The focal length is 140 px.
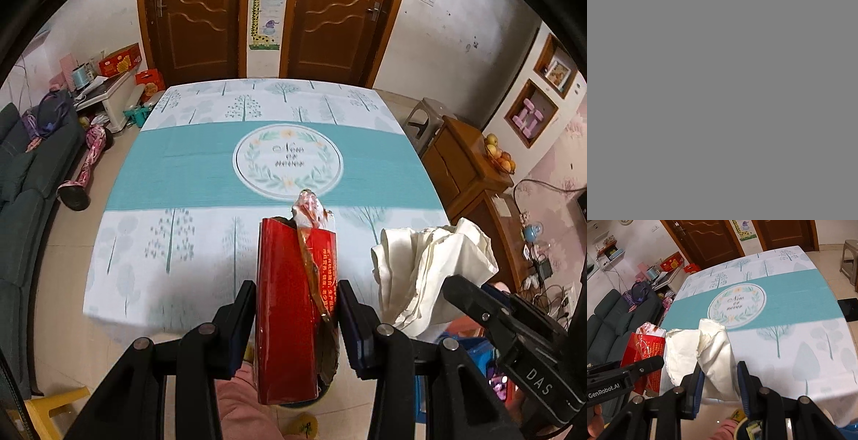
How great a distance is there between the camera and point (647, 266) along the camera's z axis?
214.6cm

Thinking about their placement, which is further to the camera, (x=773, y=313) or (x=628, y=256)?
(x=628, y=256)

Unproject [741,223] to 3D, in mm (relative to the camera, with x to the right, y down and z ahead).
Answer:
(268, -1463, 1433)

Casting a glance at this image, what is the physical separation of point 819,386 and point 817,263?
1830 millimetres

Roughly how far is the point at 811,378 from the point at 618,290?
2.87 metres

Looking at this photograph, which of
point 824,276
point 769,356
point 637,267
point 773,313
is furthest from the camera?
point 637,267

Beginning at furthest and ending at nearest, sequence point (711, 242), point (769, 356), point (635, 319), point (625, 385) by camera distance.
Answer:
point (711, 242)
point (635, 319)
point (769, 356)
point (625, 385)

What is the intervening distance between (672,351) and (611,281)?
2750mm

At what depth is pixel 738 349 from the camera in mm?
329

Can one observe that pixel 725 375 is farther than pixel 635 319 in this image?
No

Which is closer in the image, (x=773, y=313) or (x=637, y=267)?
(x=773, y=313)

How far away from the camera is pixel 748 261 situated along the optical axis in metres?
0.57

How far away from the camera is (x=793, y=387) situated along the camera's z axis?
0.22m

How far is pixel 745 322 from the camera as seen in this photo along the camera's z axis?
0.37 meters

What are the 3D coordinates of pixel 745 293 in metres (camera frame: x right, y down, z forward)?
(0.076, -0.121, 0.443)

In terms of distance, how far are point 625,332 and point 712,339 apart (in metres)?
1.95

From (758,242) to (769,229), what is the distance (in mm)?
319

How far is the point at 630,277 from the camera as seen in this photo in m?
2.20

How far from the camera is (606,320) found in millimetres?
1499

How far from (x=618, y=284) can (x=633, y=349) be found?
271.6 centimetres

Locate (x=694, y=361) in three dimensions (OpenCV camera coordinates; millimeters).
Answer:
(-25, 28, 117)

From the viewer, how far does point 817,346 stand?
237mm

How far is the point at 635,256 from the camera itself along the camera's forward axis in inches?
77.99
